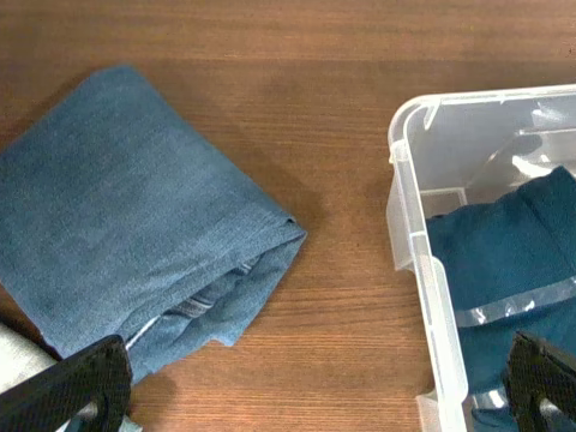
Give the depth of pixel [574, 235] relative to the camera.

About 251 millimeters

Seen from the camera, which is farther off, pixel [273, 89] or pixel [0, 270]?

Pixel [273, 89]

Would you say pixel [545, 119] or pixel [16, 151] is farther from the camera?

Pixel [16, 151]

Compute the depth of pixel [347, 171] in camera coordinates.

About 376 millimeters

